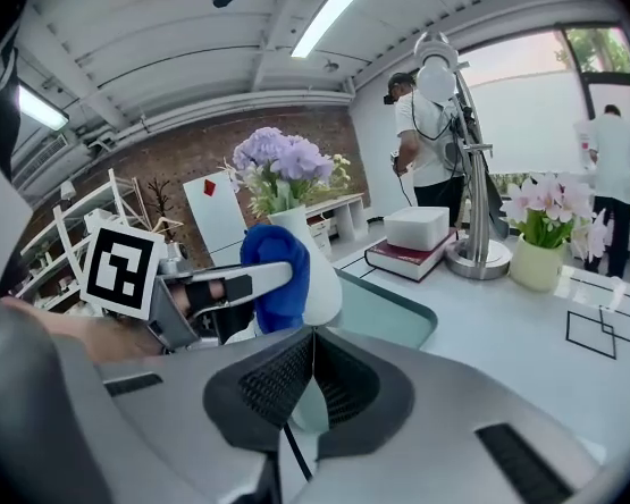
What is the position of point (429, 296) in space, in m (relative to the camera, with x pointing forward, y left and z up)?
(0.280, -0.213, -0.085)

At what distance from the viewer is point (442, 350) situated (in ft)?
0.61

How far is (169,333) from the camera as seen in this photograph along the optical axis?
108 mm

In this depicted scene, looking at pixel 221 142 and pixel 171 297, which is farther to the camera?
pixel 221 142

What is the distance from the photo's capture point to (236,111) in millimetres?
2020

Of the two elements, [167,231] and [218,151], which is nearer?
[167,231]

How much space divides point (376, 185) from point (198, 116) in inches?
127.72

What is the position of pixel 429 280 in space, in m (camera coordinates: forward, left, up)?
(0.316, -0.239, -0.062)

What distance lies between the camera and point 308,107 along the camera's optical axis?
249.0 centimetres

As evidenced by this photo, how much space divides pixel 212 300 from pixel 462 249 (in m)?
0.47

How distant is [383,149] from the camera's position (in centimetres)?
269.4

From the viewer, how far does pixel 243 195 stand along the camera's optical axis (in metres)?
2.46

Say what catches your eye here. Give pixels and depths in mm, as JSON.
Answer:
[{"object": "white flower pot", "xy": [320, 275], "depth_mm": 275}]

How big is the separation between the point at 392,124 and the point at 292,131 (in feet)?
5.56

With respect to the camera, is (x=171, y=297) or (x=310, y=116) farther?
(x=310, y=116)

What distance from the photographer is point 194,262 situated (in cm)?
232.0

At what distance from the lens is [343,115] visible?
2791 mm

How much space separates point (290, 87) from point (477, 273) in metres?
3.47
